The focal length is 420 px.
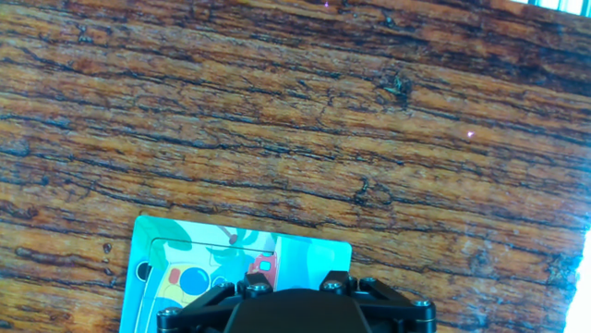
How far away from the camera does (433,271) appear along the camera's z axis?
11.61 inches

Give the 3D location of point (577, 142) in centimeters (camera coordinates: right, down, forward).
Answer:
(20.0, -2.1, 30.0)

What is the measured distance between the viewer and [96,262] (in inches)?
11.16

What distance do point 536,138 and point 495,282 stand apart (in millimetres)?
107

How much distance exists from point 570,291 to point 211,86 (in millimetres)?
294

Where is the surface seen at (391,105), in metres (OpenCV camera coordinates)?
(0.065, -0.047, 0.293)

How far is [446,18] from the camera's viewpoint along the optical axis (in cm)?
29.4

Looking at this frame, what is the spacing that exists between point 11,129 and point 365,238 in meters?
0.251

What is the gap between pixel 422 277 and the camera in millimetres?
295

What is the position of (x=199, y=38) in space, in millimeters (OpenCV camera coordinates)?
(-68, -91, 285)

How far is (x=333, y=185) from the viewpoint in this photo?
11.48 inches

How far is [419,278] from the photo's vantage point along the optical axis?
29.5cm

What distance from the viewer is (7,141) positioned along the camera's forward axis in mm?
279

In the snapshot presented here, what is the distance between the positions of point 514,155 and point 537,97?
1.76 inches

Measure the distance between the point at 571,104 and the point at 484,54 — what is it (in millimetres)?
73

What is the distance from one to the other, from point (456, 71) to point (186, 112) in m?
0.190

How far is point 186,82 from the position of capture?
28.5 centimetres

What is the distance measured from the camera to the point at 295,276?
286 millimetres
